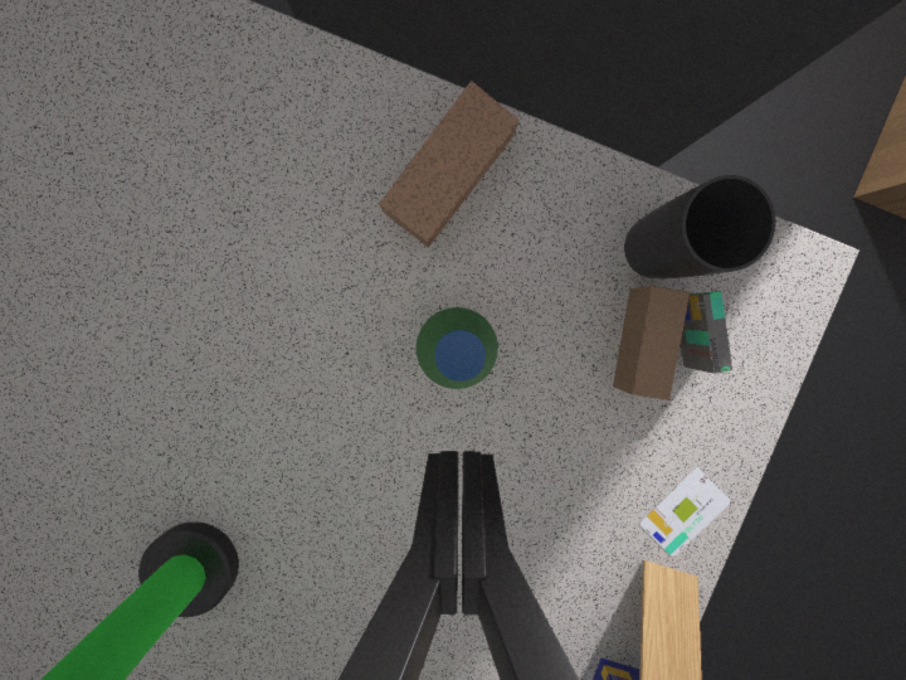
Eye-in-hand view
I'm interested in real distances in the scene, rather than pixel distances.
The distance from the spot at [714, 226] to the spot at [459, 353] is 28.8 centimetres.
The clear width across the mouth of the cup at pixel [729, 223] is 6.6 centimetres.
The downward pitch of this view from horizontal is 86°.
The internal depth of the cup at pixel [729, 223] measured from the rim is 10.0 centimetres.
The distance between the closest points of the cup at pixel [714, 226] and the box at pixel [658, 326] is 1.0 centimetres.
